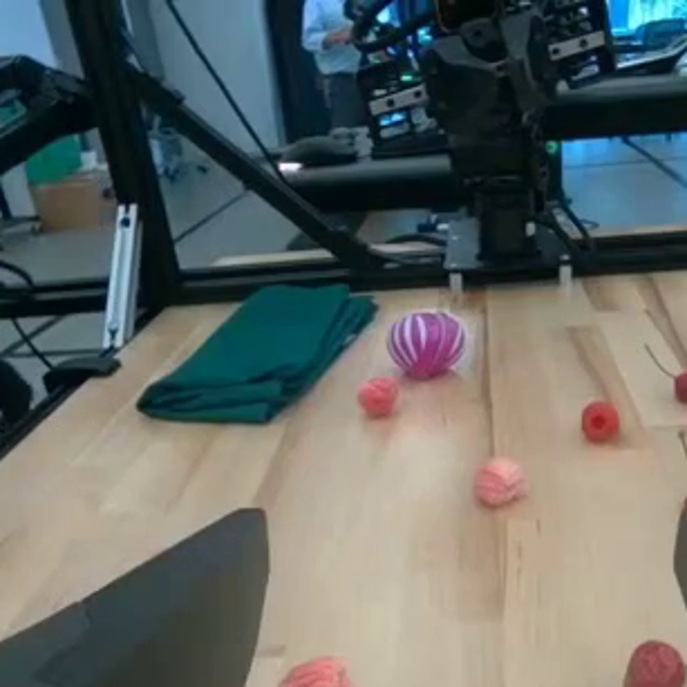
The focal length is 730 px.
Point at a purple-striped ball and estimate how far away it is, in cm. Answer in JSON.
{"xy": [428, 334], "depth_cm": 51.9}
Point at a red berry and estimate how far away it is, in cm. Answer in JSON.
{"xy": [603, 415], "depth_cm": 42.9}
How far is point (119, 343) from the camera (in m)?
0.66
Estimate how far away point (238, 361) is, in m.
0.55
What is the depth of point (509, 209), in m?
0.70
